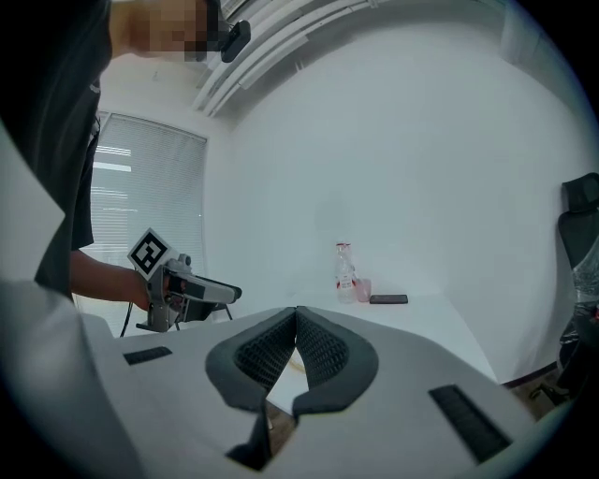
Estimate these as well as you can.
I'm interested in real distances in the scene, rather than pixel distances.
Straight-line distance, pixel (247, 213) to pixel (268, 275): 54.7 cm.
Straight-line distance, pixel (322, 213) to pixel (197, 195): 118.1 cm.
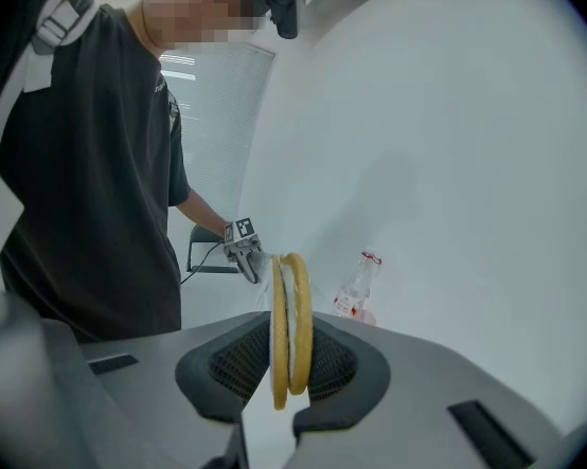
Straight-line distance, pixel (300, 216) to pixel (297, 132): 51.9 cm.
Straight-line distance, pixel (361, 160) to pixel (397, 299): 49.5 cm.
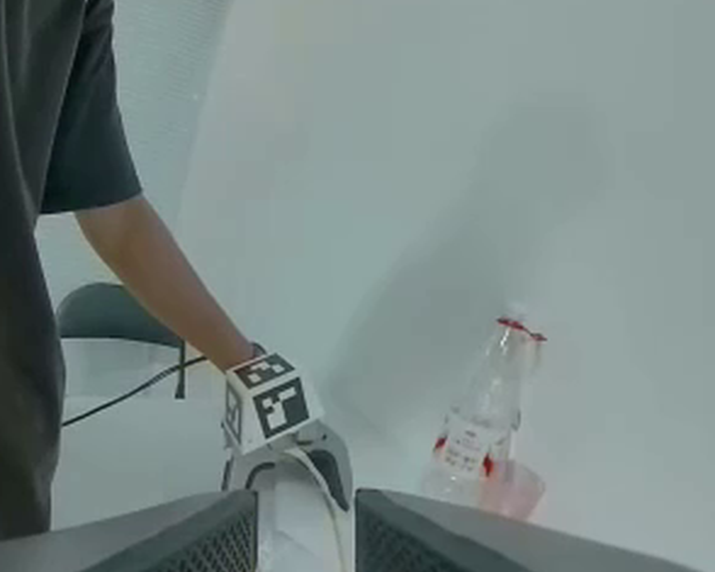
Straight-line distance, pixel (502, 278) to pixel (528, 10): 44.6 cm.
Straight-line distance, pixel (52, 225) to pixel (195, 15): 89.3 cm.
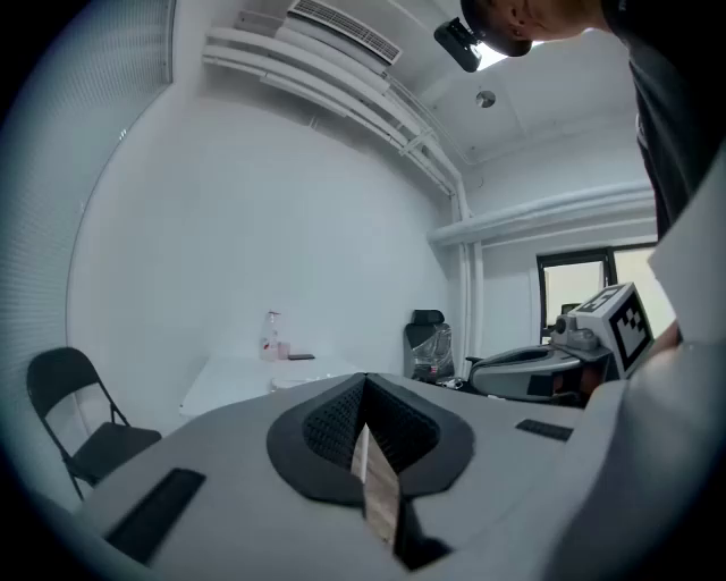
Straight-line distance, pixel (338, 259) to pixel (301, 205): 48.7 cm.
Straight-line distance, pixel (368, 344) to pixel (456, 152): 273.9 cm.
